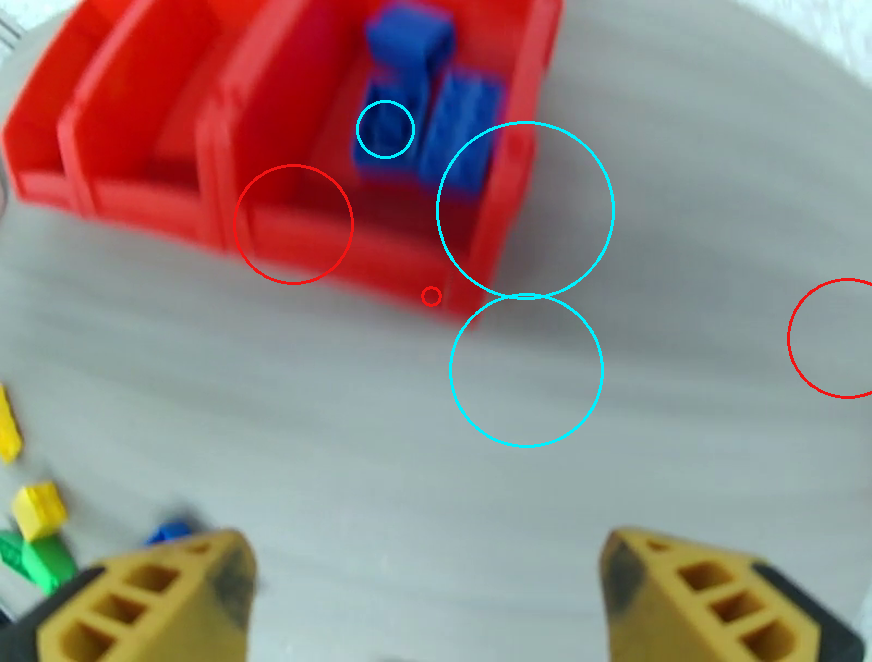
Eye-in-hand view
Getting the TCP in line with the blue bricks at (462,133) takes 13 millimetres to the right and 77 millimetres up.
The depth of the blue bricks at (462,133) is 204 millimetres.
